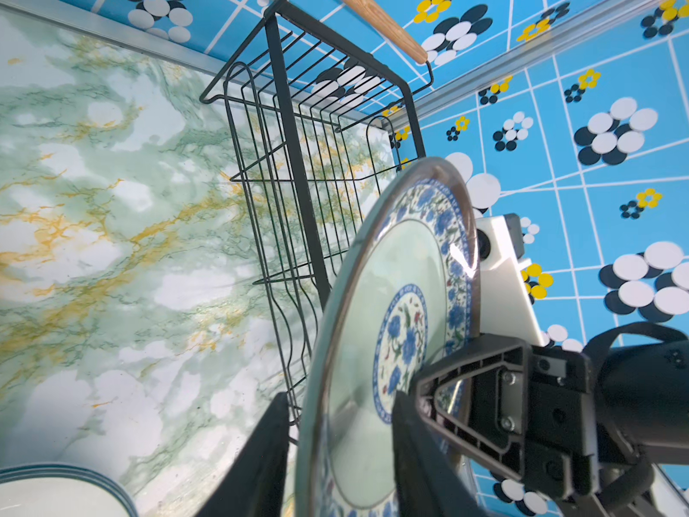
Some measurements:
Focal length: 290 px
(1) From the camera's viewpoint, is point (73, 19) closer in than point (333, 384)? Reply YES or NO.
Solution: NO.
(2) Checking: how far is point (60, 52) from my camera right now?
Solution: 0.241 metres.
(3) How far off is point (141, 493) from whoever took this picture?
Solution: 0.256 metres.
